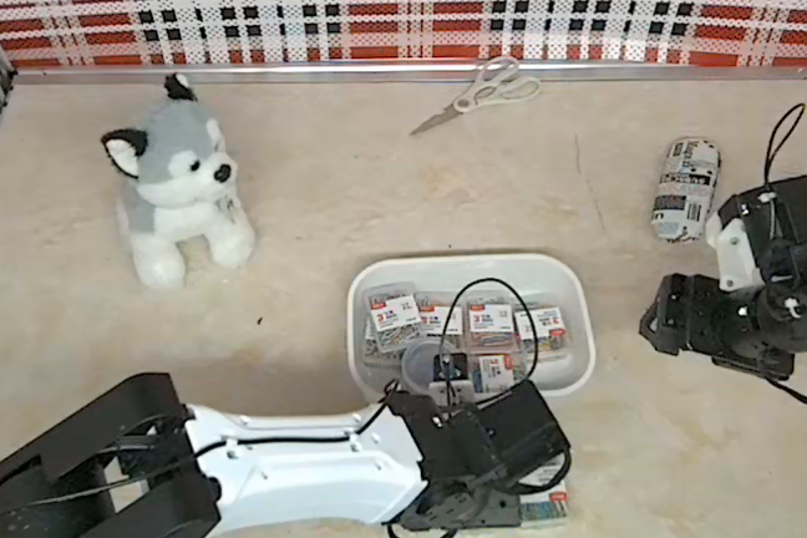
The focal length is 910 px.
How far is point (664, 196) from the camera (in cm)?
108.1
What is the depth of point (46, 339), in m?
0.99
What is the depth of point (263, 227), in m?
1.07
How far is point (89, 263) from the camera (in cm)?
104.4
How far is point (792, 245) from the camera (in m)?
0.66
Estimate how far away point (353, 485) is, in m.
0.55
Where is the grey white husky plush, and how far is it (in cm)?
(177, 196), 91.7 cm
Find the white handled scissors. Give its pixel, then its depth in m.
(498, 79), 1.226 m
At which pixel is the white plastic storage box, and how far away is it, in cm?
(518, 320), 96.9 cm
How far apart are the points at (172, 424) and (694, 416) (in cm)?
61.7
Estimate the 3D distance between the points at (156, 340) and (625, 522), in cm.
51.7
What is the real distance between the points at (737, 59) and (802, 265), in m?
0.67
